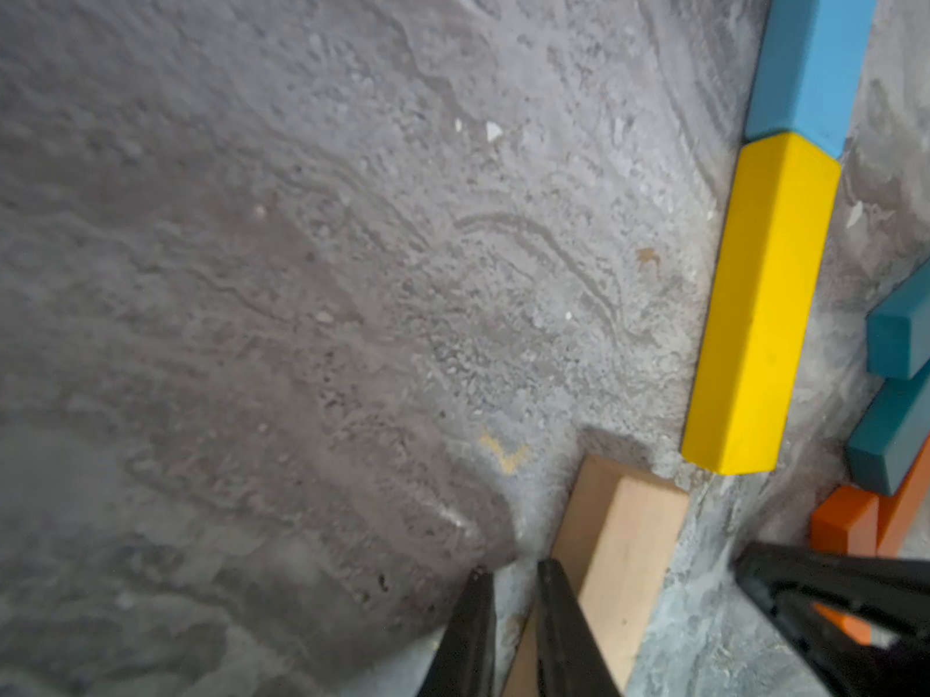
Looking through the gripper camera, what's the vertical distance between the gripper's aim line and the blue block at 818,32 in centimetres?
11.3 up
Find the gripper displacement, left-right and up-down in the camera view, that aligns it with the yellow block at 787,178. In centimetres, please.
7.2 right, 8.1 up
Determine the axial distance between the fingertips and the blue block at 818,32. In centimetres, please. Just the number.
6.4
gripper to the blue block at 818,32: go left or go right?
right
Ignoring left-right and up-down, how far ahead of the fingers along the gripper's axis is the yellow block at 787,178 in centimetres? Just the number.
5.0
